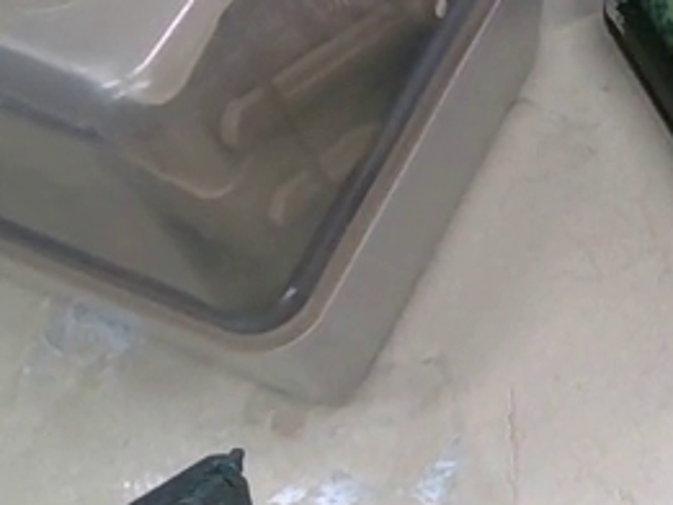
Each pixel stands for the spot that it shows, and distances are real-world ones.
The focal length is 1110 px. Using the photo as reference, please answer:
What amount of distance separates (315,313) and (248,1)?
9.6 centimetres

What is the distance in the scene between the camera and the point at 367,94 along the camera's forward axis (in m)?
0.331

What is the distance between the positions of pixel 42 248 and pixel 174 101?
99 millimetres

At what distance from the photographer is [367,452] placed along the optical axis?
418mm

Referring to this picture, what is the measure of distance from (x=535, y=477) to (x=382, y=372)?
7.2 centimetres

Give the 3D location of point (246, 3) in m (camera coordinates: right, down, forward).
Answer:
(-0.019, -0.058, 0.270)

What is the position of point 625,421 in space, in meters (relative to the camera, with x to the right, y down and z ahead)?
(0.108, 0.063, 0.400)

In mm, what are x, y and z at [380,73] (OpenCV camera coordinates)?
(14, -52, 332)

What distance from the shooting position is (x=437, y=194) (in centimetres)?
40.1

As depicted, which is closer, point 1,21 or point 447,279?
point 1,21

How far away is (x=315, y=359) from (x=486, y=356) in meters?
0.090

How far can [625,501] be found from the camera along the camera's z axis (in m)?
0.388

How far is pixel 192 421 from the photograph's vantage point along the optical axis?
43.9 cm

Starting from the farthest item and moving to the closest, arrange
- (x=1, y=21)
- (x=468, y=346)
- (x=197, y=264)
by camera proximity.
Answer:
(x=468, y=346) > (x=197, y=264) > (x=1, y=21)

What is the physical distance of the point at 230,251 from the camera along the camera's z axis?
31.3cm

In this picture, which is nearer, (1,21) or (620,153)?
(1,21)

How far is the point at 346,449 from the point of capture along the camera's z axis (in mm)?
420

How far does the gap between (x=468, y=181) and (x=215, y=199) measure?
0.565ft

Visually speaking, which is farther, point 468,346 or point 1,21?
point 468,346

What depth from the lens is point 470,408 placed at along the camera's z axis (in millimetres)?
416

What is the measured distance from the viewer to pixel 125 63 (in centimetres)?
25.7

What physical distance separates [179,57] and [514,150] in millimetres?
226

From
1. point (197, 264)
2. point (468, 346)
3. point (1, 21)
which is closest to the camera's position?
point (1, 21)
